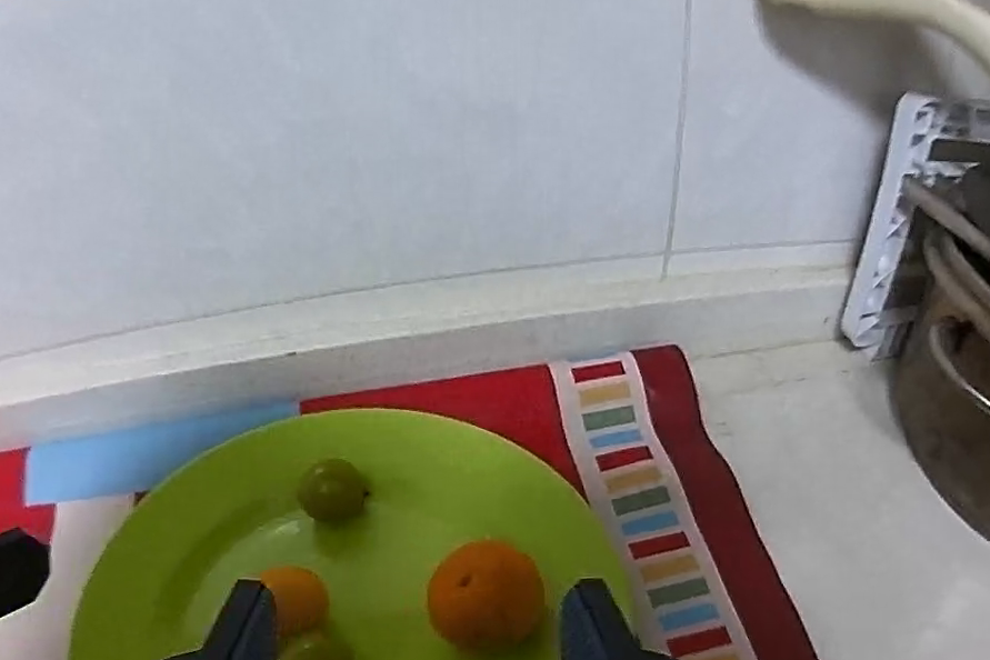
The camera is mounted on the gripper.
Toward the green fruit at 331,490: must the large orange at 486,590 shift left or right in the frame?
Answer: left
Relative to where the large orange at 486,590 is in the frame, is the green fruit at 331,490 up or down?
Answer: up
Quick one: the large orange at 486,590 wider than 2 centimeters? True or false?
Answer: true
